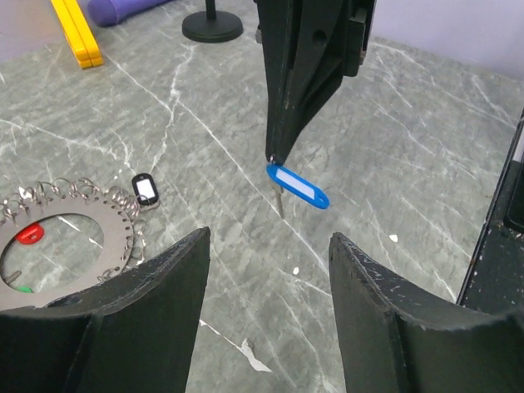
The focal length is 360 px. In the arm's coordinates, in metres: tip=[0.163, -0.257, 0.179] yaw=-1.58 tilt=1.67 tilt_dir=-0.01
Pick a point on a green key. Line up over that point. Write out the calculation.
Green key: at (23, 289)
Spot straight below the gripper: (264, 375)
Gap right in the picture ~ -0.210 m
Gap up in the picture ~ 0.063 m
Picture right, in the arm's axes = (cos(yaw), sin(yaw)) = (cos(-1.58), sin(-1.58)) = (-0.009, -1.000)
Picture up, in the arm's axes = (-sin(yaw), cos(yaw)) = (1.000, -0.009)
Move = gap right * picture right + gap up * picture up = -0.210 * (-0.009, -1.000) + 0.063 * (1.000, -0.009) = (0.065, 0.209) m
New position = tip + move = (0.163, -0.257) + (0.065, 0.209) = (0.228, -0.048) m
Length of the move = sqrt(0.065**2 + 0.209**2) = 0.219 m
Lined up before moving (within 0.02 m)? 0.219 >= 0.02, so no
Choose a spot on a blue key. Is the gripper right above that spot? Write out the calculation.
Blue key: at (298, 186)
Spot straight below the gripper: (264, 375)
Gap right in the picture ~ 0.016 m
Gap up in the picture ~ 0.070 m
Picture right, in the arm's axes = (cos(yaw), sin(yaw)) = (cos(-1.58), sin(-1.58)) = (-0.009, -1.000)
Picture up, in the arm's axes = (-sin(yaw), cos(yaw)) = (1.000, -0.009)
Move = gap right * picture right + gap up * picture up = 0.016 * (-0.009, -1.000) + 0.070 * (1.000, -0.009) = (0.070, -0.017) m
New position = tip + move = (0.163, -0.257) + (0.070, -0.017) = (0.233, -0.274) m
Length of the move = sqrt(0.070**2 + (-0.017)**2) = 0.072 m
Lined up (within 0.02 m)? 0.072 >= 0.02, so no
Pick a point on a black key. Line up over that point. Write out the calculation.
Black key: at (145, 190)
Spot straight below the gripper: (264, 375)
Gap right in the picture ~ -0.135 m
Gap up in the picture ~ 0.180 m
Picture right, in the arm's axes = (cos(yaw), sin(yaw)) = (cos(-1.58), sin(-1.58)) = (-0.009, -1.000)
Picture up, in the arm's axes = (-sin(yaw), cos(yaw)) = (1.000, -0.009)
Move = gap right * picture right + gap up * picture up = -0.135 * (-0.009, -1.000) + 0.180 * (1.000, -0.009) = (0.181, 0.133) m
New position = tip + move = (0.163, -0.257) + (0.181, 0.133) = (0.344, -0.124) m
Length of the move = sqrt(0.181**2 + 0.133**2) = 0.225 m
Lined up before moving (within 0.02 m)? 0.225 >= 0.02, so no
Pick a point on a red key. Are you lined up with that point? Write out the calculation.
Red key: at (29, 234)
Spot straight below the gripper: (264, 375)
Gap right in the picture ~ -0.230 m
Gap up in the picture ~ 0.118 m
Picture right, in the arm's axes = (cos(yaw), sin(yaw)) = (cos(-1.58), sin(-1.58)) = (-0.009, -1.000)
Picture up, in the arm's axes = (-sin(yaw), cos(yaw)) = (1.000, -0.009)
Move = gap right * picture right + gap up * picture up = -0.230 * (-0.009, -1.000) + 0.118 * (1.000, -0.009) = (0.120, 0.229) m
New position = tip + move = (0.163, -0.257) + (0.120, 0.229) = (0.283, -0.028) m
Length of the move = sqrt(0.120**2 + 0.229**2) = 0.259 m
Lined up (within 0.02 m)? 0.259 >= 0.02, so no
